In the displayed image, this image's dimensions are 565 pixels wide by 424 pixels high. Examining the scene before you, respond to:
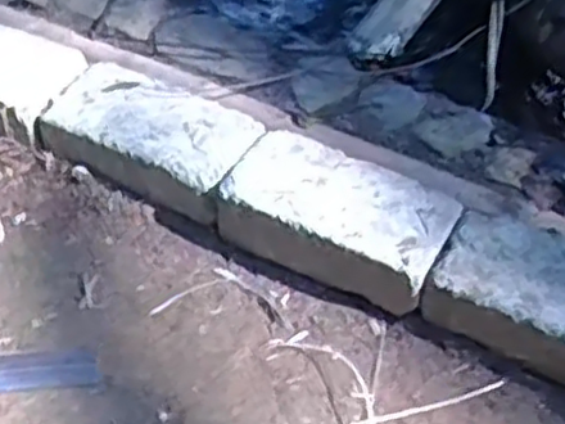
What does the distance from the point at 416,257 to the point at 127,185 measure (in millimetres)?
300

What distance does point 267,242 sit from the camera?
84.4cm

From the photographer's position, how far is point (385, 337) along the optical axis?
2.649ft

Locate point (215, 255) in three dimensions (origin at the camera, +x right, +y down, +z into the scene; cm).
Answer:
(-6.5, 4.1, 87.2)

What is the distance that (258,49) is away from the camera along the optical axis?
1012 millimetres

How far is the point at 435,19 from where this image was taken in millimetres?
1069

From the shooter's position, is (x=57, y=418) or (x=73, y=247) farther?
(x=73, y=247)

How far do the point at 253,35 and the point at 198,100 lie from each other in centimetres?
15.4

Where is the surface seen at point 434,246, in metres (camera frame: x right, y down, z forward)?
(0.135, 0.030, 0.788)

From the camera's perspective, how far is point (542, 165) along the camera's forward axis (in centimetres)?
87.3

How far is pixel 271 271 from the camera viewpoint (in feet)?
2.83

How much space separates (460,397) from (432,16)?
0.49 metres

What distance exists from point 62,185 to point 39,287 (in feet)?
0.38

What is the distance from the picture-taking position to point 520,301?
0.75m

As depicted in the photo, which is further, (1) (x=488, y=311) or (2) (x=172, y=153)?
(2) (x=172, y=153)

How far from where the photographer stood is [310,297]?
0.83m

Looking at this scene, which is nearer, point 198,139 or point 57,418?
point 57,418

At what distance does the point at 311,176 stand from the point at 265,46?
23.9cm

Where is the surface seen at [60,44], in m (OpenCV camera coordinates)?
(-0.237, -0.180, 0.975)

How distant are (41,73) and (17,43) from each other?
0.204 ft

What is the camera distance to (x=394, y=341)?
2.639 ft
